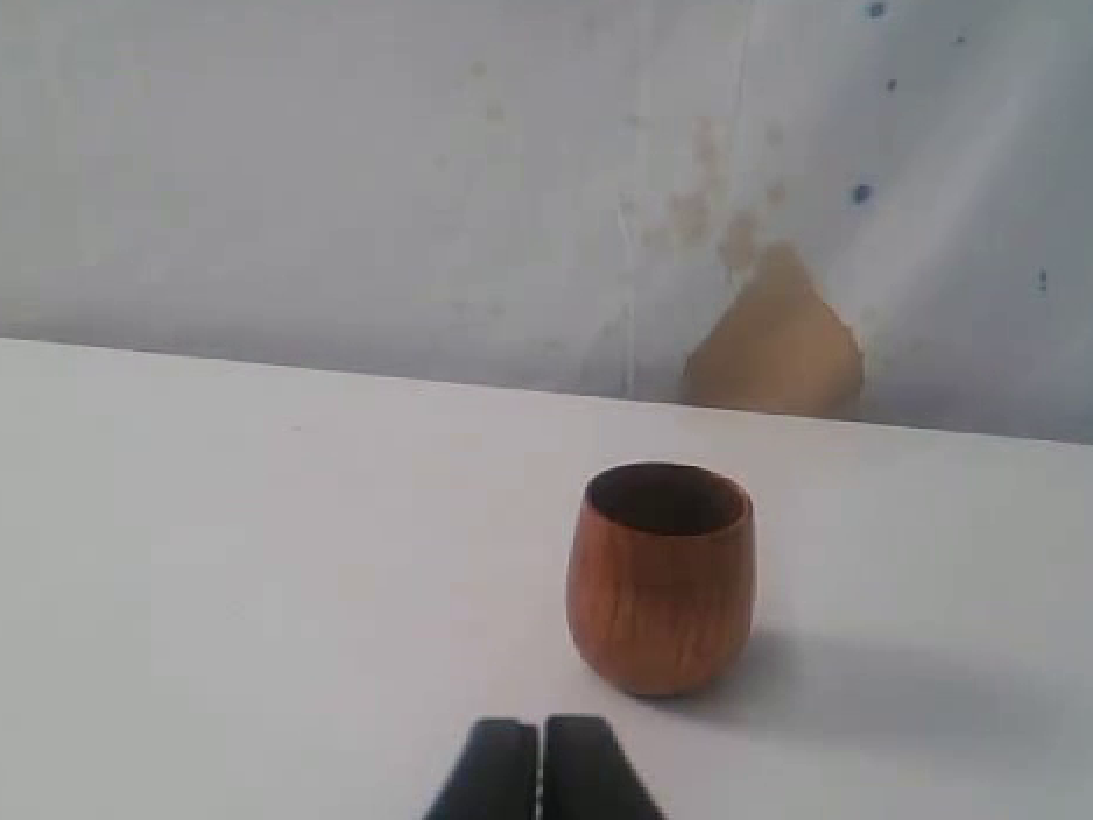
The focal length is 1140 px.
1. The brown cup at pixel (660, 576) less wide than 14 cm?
yes
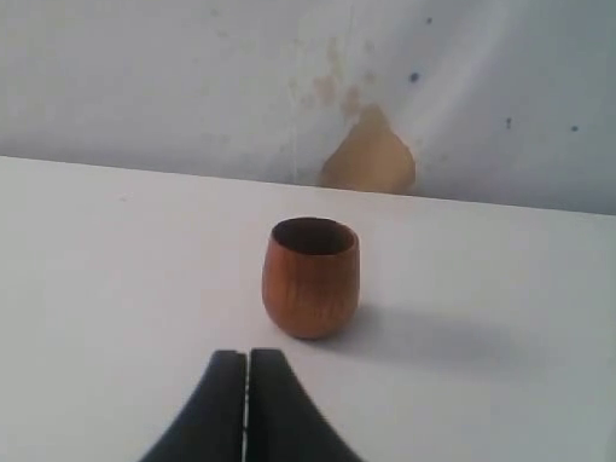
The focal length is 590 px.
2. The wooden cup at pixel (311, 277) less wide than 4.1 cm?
no
